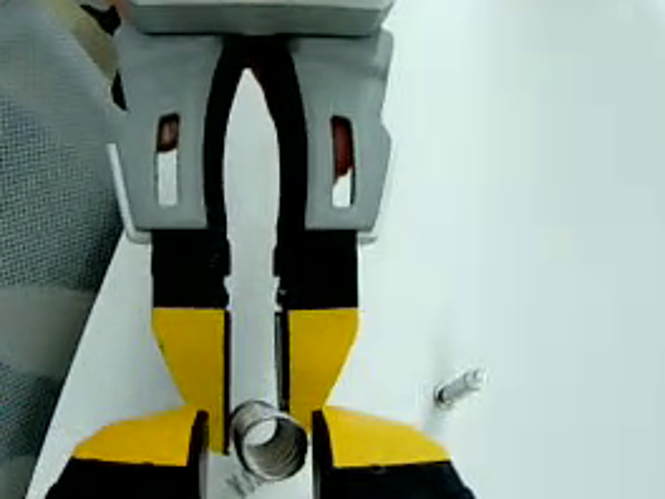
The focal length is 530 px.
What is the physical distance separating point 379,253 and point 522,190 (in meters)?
0.121

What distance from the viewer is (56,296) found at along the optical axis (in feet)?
1.062

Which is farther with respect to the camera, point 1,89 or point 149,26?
point 1,89

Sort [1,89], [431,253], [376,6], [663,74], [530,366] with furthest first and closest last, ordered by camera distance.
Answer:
[663,74] → [431,253] → [530,366] → [1,89] → [376,6]

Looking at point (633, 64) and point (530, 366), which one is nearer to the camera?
point (530, 366)

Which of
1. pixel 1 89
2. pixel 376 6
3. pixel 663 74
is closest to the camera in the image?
pixel 376 6

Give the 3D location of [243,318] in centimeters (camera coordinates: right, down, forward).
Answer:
(-5.4, 4.3, 32.2)

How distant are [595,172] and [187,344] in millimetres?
358

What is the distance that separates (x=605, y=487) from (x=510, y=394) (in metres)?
0.096

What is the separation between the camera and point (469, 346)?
32.3 centimetres

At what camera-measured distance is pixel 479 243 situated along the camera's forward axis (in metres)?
0.354

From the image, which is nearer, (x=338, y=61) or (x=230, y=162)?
(x=338, y=61)

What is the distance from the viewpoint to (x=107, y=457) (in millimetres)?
82

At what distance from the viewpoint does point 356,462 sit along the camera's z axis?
0.094 metres

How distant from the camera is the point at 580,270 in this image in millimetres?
348

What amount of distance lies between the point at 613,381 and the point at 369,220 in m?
0.262

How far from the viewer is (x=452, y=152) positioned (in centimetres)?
38.4

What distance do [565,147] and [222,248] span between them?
337mm

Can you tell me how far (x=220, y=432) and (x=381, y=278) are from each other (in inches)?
8.15

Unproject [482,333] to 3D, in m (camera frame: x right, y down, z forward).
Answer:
(0.095, 0.055, 0.327)

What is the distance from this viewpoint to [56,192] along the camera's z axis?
1.025ft

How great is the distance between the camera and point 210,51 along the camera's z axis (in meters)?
0.141

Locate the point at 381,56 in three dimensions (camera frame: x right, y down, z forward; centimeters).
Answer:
(1.6, -5.7, 15.2)
